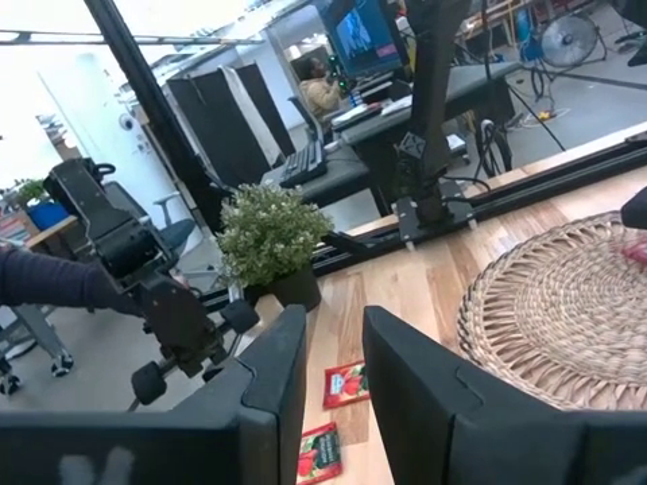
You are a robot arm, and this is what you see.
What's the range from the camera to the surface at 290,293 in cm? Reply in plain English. The surface at 290,293 is at a depth of 67.5cm.
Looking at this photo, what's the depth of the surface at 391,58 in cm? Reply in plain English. The camera sees the surface at 391,58 at a depth of 98.9cm.
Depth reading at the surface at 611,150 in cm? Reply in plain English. From where the picture was taken, the surface at 611,150 is about 72.2cm away.
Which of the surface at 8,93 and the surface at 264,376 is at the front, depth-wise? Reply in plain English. Between the surface at 264,376 and the surface at 8,93, the nearer to the camera turns out to be the surface at 264,376.
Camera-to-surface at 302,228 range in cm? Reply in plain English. The distance between the lens and the surface at 302,228 is 62.8cm.
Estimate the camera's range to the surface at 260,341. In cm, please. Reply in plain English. The distance between the lens and the surface at 260,341 is 8.4cm.
